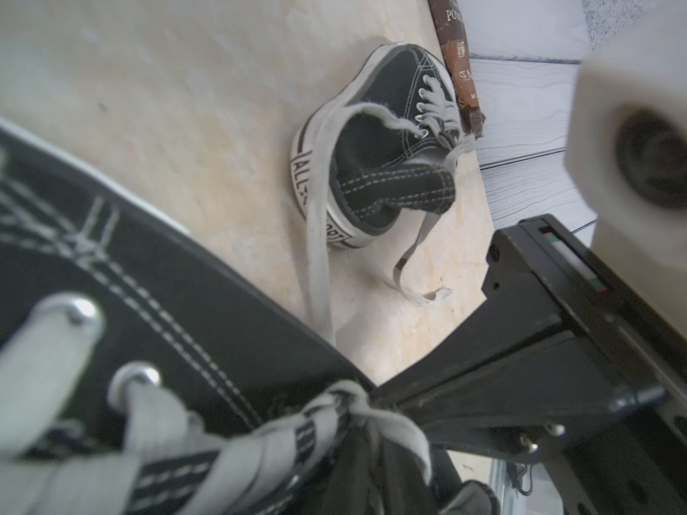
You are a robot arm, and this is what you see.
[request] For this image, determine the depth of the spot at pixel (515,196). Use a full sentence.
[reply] The distance from the camera to the spot at pixel (515,196) comes out to 59.5 cm.
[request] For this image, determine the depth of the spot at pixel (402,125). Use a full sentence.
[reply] The distance from the camera to the spot at pixel (402,125) comes out to 16.1 cm.
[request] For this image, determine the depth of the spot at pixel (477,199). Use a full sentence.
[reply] The distance from the camera to the spot at pixel (477,199) comes out to 48.5 cm.
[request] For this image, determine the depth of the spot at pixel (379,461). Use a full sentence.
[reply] The distance from the camera to the spot at pixel (379,461) comes out to 7.7 cm.
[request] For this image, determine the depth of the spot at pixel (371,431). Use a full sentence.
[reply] The distance from the camera to the spot at pixel (371,431) comes out to 8.3 cm.
